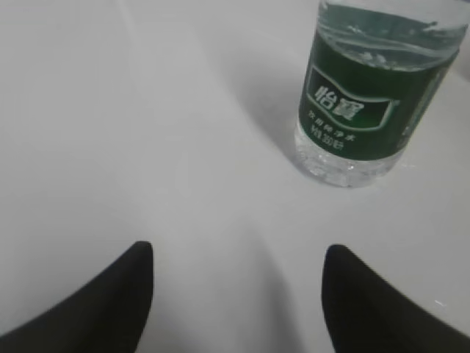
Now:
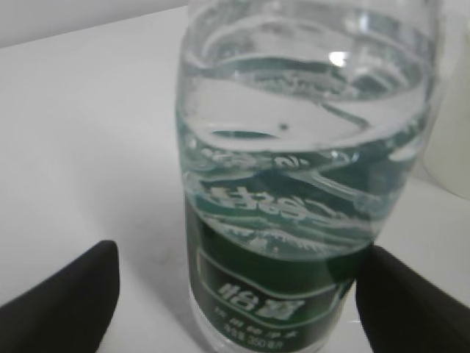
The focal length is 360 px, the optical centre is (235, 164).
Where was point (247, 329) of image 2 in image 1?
[324, 127]
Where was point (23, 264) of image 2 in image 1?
[177, 98]
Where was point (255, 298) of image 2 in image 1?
[334, 98]
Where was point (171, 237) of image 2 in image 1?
[273, 99]
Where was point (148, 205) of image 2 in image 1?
[258, 79]
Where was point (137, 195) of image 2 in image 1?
[251, 72]
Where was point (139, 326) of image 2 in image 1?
[249, 140]
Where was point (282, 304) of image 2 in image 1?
[349, 104]
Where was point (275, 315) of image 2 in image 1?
[343, 114]
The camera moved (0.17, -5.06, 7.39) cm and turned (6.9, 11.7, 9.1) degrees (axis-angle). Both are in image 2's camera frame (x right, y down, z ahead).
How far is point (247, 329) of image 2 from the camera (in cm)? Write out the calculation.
Same point in image 1: (324, 127)
Lens distortion: small
Without the rotation = (324, 127) rotated by (-6.9, -11.7, -9.1) degrees = (245, 163)
Disparity in y = 163 − 329 = -166 px
Pixels from centre = 163 − 164 = -1 px
Depth = (focal length × move down − pixels from centre × move ahead) / disparity = (360 × (-5.06) − (-1) × 7.39) / (-166) = (-1821.6 − (-7.39)) / (-166) = -1814.21 / (-166) = 10.9 cm
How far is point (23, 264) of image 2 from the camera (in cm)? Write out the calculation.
Same point in image 1: (177, 98)
Lens distortion: small
Without the rotation = (177, 98) rotated by (-6.9, -11.7, -9.1) degrees = (93, 156)
Disparity in y = 156 − 264 = -108 px
Pixels from centre = 156 − 164 = -8 px
Depth = (focal length × move down − pixels from centre × move ahead) / disparity = (360 × (-5.06) − (-8) × 7.39) / (-108) = (-1821.6 − (-59.12)) / (-108) = -1762.48 / (-108) = 16.3 cm
